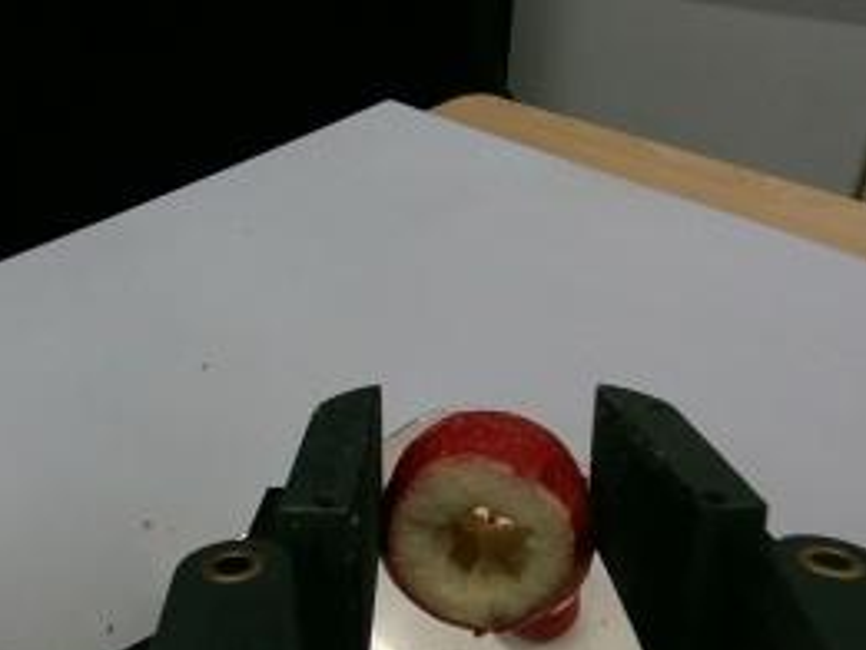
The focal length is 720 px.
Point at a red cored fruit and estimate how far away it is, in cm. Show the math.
Location: (489, 538)
Edges: (487, 412), (487, 631)
Size in pixels = 631 - 412 = 219 px
True size: about 2.5 cm
Depth = focal length * true size / size in pixels = 720 * 2.5 / 219 = 8.2 cm
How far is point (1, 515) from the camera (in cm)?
30.8
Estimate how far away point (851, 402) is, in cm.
30.0
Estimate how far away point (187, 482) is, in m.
0.31
